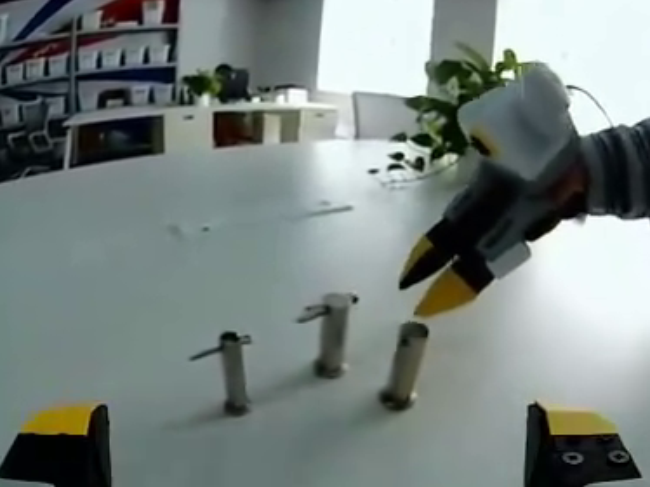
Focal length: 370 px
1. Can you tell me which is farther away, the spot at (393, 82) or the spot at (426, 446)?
the spot at (393, 82)
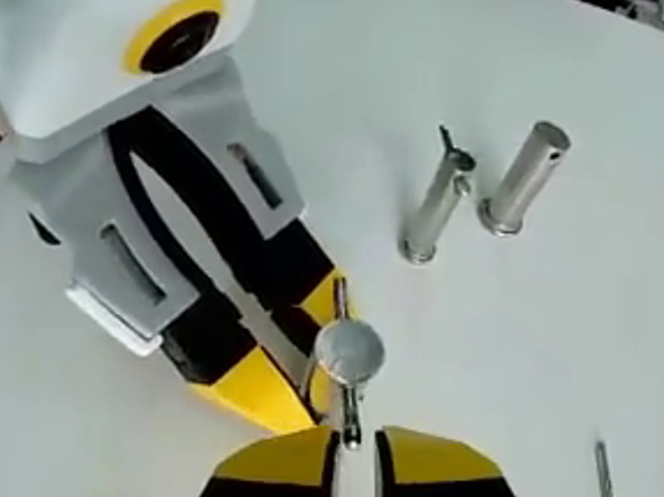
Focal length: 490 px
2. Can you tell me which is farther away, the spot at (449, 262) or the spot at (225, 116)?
the spot at (449, 262)
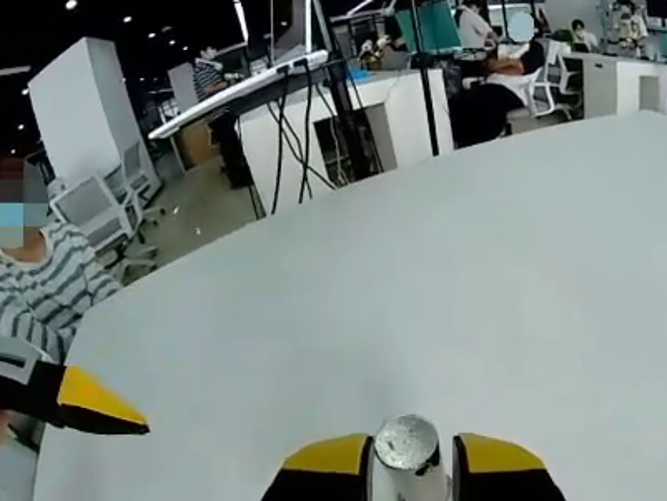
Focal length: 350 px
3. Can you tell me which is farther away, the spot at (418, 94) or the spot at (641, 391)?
the spot at (418, 94)
